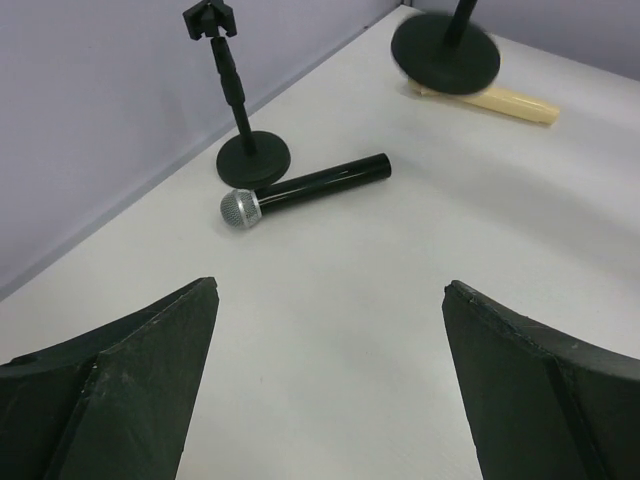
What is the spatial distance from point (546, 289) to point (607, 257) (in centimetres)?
9.2

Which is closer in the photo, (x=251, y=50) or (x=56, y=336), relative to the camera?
(x=56, y=336)

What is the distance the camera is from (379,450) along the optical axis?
0.363 meters

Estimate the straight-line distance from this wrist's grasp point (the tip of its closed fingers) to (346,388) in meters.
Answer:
0.281

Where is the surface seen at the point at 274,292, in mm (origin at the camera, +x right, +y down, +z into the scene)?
(-60, 61, 462)

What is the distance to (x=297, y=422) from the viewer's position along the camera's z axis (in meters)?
0.382

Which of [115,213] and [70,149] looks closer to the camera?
[70,149]

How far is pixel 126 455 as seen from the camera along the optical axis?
0.282 ft

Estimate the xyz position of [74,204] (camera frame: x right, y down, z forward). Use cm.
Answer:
(-33.9, -4.9, 52.4)

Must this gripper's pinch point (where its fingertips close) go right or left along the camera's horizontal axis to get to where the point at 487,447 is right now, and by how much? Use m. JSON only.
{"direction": "right", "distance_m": 0.044}

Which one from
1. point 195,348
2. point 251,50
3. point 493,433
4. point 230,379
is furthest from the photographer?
point 251,50

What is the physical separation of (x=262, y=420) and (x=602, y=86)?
2.349ft

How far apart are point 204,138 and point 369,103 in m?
0.276

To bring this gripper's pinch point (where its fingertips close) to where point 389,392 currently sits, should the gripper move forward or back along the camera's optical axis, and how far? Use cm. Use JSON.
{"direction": "forward", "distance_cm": 24.3}

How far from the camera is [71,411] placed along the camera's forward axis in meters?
0.068

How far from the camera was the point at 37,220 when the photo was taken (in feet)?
1.631

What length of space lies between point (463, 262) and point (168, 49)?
18.59 inches

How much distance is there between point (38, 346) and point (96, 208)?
7.83 inches

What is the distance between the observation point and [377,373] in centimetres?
40.3

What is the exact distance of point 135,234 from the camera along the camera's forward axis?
525 millimetres

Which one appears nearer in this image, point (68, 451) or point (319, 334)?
point (68, 451)

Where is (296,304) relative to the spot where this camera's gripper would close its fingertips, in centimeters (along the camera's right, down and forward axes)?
(-3.4, 5.5, 30.3)

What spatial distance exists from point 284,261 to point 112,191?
11.12 inches

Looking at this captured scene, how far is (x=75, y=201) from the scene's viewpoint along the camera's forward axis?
52.4 cm

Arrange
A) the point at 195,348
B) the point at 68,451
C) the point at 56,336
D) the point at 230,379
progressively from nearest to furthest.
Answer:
the point at 68,451 → the point at 195,348 → the point at 230,379 → the point at 56,336

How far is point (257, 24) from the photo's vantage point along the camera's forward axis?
1.990 feet

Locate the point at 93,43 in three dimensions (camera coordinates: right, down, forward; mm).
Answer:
(-267, -228, 446)
